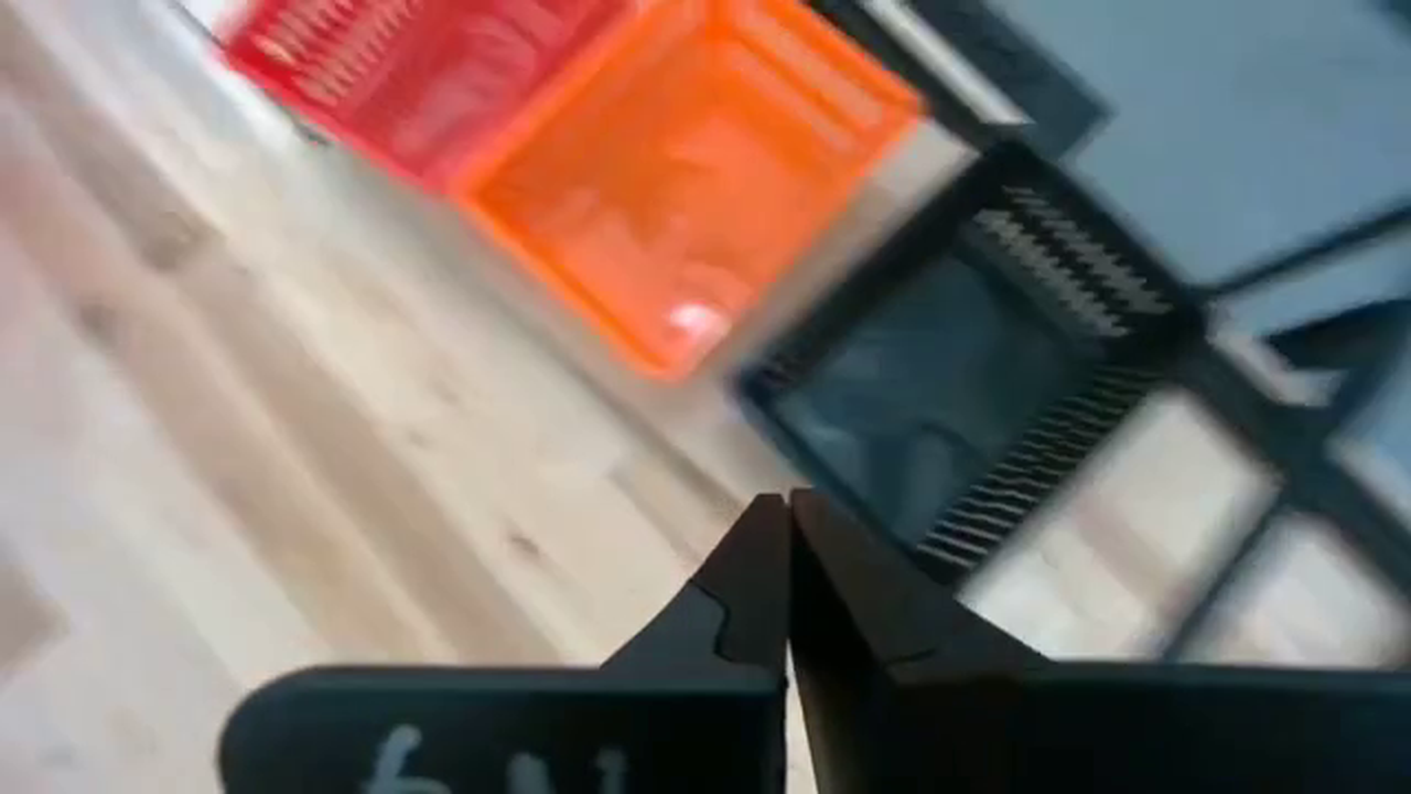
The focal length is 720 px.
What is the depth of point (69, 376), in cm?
35.7
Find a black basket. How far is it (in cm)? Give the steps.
Position in the image: (973, 362)
Endpoints: (875, 256), (1079, 466)
Apparent size = sqrt((1079 - 875)^2 + (466 - 256)^2) = 293 px
Actual size ≈ 14.5 cm
Depth = focal length * actual size / apparent size = 720 * 14.5 / 293 = 35.6 cm
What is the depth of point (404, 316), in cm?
36.5
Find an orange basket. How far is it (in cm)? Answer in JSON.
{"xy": [664, 179], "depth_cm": 34.9}
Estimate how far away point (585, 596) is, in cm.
34.2
